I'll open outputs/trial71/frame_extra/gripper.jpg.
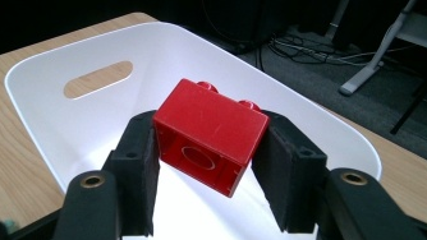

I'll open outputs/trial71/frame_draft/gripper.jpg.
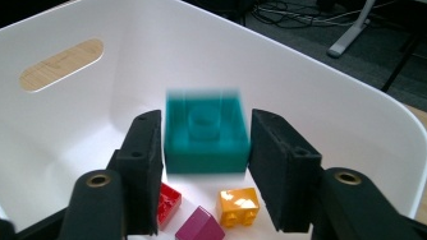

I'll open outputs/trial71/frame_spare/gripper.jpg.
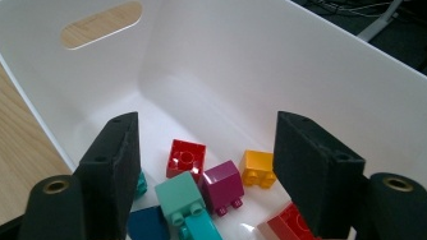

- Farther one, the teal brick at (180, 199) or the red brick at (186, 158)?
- the red brick
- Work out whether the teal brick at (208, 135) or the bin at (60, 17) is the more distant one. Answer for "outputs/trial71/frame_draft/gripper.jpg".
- the bin
